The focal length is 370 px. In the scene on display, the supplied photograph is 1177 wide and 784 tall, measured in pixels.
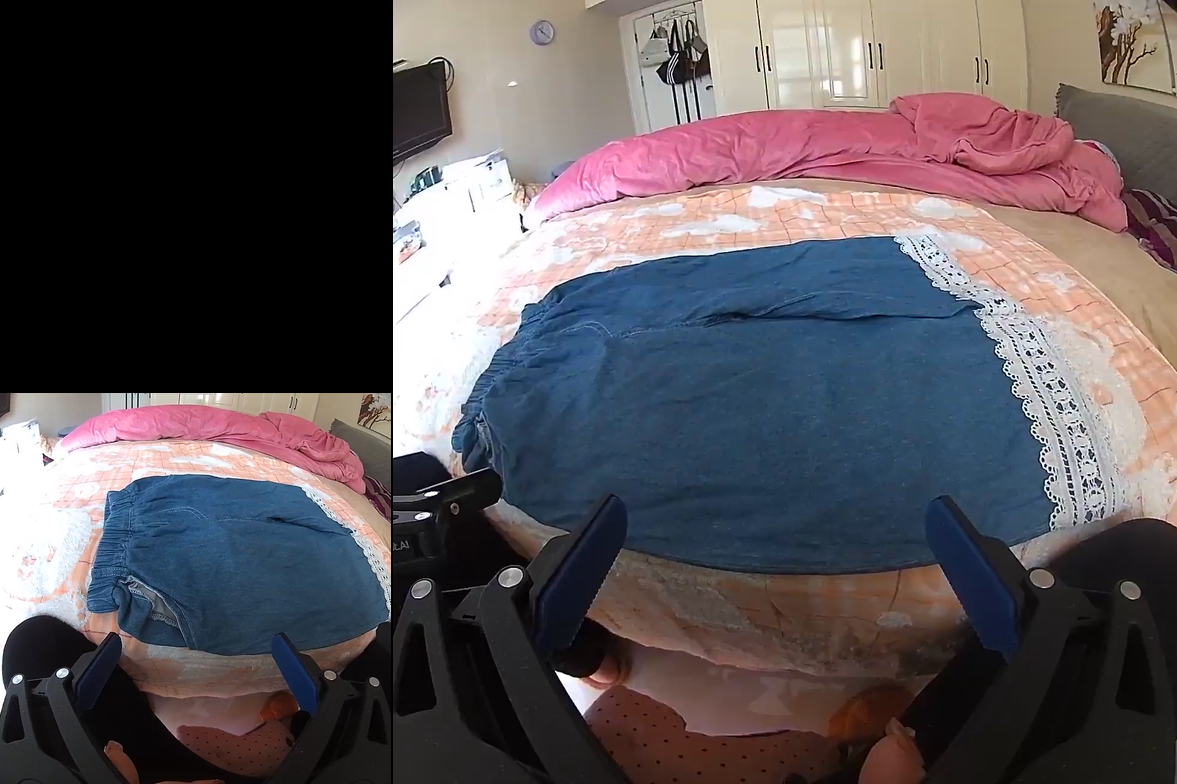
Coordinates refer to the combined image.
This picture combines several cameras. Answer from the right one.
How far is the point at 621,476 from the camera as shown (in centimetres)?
21.0

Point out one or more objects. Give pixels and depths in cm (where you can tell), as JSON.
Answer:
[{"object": "crumpled pink duvet", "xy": [839, 145], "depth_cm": 77.0}, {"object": "orange-and-white blanket", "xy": [839, 205], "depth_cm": 56.7}, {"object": "lace hem", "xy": [1057, 411]}]

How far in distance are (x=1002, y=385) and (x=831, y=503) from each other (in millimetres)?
146

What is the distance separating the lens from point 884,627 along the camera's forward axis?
204 millimetres

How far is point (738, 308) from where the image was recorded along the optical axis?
297 millimetres

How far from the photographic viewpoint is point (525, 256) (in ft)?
1.924

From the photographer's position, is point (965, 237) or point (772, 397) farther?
point (965, 237)

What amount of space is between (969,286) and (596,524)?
1.262ft

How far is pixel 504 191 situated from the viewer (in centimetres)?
118.6

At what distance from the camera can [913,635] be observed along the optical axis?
8.05 inches

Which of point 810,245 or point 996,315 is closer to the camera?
point 996,315

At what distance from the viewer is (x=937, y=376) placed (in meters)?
0.238

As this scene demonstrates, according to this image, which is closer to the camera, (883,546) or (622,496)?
(883,546)

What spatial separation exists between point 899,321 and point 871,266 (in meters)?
0.129

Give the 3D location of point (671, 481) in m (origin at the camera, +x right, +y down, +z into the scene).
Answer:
(-0.067, 0.052, 0.207)

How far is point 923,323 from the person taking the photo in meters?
0.275

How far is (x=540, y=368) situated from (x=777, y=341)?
208 mm

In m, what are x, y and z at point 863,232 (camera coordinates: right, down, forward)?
(0.111, -0.220, 0.473)
